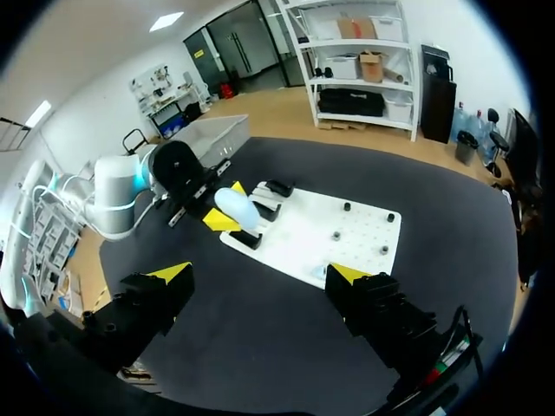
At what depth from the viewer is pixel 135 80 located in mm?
2586

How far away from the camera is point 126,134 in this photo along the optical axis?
2951 mm

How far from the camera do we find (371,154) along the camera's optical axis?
14.57 inches

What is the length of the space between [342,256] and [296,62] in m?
3.901

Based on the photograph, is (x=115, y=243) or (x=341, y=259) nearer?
(x=341, y=259)

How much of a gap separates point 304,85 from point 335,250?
12.782ft

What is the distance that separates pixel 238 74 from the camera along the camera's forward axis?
351.3 centimetres

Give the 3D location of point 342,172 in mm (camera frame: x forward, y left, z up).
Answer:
(362, -160, 64)

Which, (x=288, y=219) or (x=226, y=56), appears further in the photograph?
(x=226, y=56)

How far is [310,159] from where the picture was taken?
418 mm

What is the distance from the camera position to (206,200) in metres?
0.260

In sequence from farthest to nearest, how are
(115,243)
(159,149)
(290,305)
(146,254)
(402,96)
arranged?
1. (402,96)
2. (115,243)
3. (146,254)
4. (290,305)
5. (159,149)

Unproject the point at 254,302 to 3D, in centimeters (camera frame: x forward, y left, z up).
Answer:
(24.6, 1.7, -14.9)

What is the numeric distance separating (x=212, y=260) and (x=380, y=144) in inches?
70.07

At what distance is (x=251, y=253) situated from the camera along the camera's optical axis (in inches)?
11.84

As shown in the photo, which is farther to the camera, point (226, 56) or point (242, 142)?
point (226, 56)

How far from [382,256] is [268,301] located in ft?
0.597

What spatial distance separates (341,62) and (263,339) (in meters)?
1.902

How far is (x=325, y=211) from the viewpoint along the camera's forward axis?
1.015 ft

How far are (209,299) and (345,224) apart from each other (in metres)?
0.259

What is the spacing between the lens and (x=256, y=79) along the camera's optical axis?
3.514 meters

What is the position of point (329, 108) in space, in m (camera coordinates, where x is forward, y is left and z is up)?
(1.754, -0.704, 1.035)

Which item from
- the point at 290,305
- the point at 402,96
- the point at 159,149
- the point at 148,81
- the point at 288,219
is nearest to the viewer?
the point at 159,149
